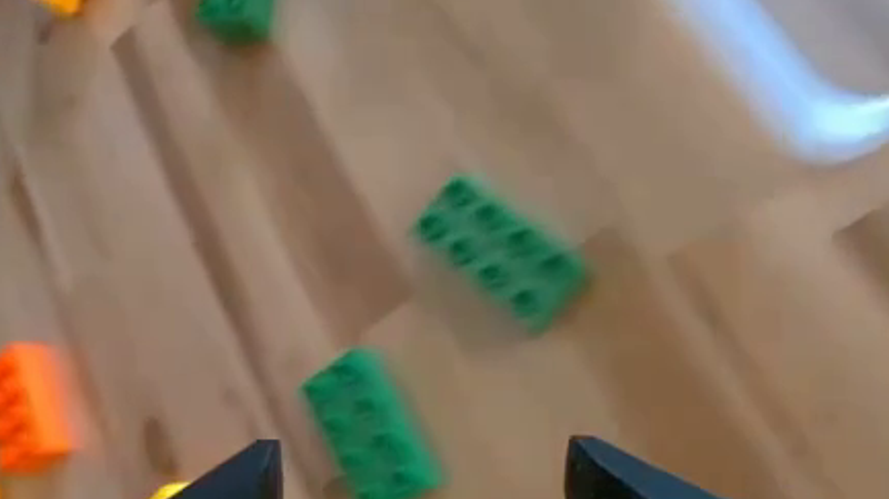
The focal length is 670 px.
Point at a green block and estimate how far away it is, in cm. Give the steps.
Position in the image: (376, 440)
Opposite edges: (330, 451), (409, 411)
Size in the image = √((409 − 330)² + (451 − 411)²) = 89 px
Actual size ≈ 3.5 cm
Depth = focal length × actual size / size in the image = 670 × 3.5 / 89 = 26.3 cm
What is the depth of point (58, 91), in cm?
39.2
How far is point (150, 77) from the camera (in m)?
0.361
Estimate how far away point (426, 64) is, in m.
0.292
